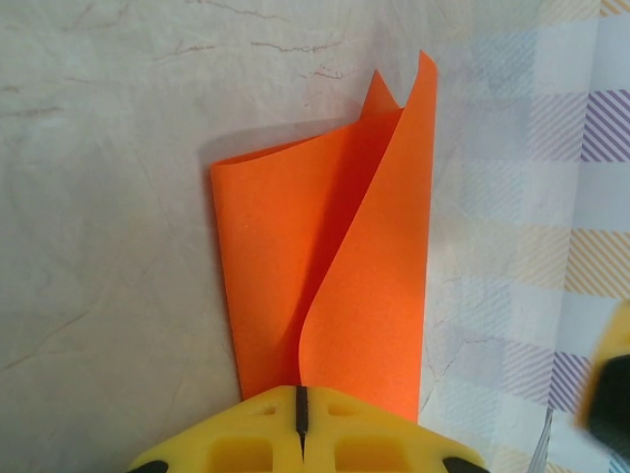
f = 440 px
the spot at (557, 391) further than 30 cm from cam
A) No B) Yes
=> B
